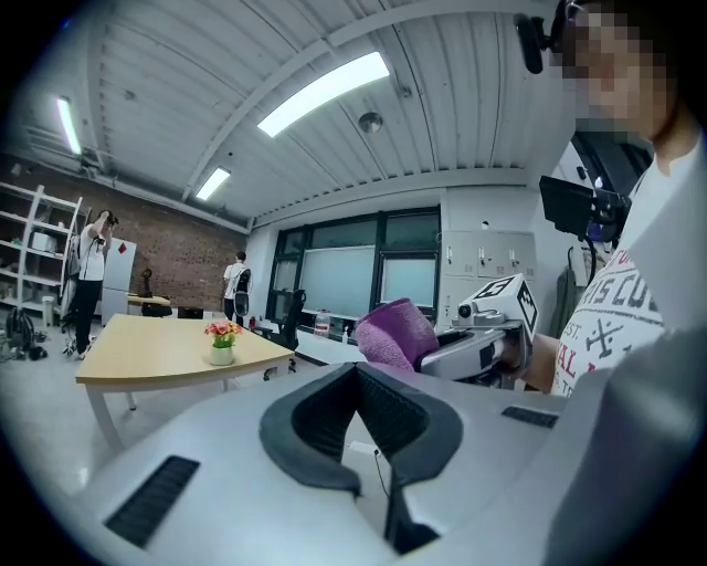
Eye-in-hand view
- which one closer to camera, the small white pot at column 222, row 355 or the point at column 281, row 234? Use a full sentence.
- The small white pot at column 222, row 355 and the point at column 281, row 234 differ in depth, and the closer of them is the small white pot at column 222, row 355.
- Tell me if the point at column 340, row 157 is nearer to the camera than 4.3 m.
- yep
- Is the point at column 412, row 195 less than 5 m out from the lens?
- yep
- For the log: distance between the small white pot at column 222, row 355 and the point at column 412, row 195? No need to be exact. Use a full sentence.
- From the small white pot at column 222, row 355 to the point at column 412, row 195 it is 2.7 m.
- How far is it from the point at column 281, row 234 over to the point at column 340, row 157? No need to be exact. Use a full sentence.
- The point at column 340, row 157 lies at a distance from the point at column 281, row 234 of about 2.7 m.
